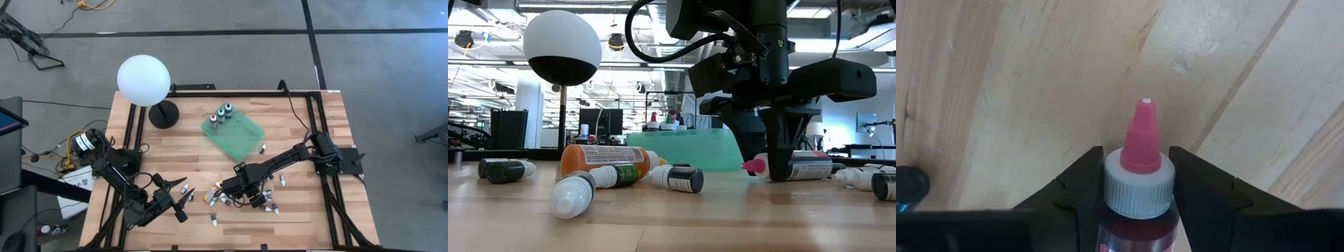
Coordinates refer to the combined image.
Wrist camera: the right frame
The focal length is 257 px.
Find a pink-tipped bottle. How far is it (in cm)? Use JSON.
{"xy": [1140, 146], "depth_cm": 9.0}
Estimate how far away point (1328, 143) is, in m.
0.115
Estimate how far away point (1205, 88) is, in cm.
10.4
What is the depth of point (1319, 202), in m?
0.128
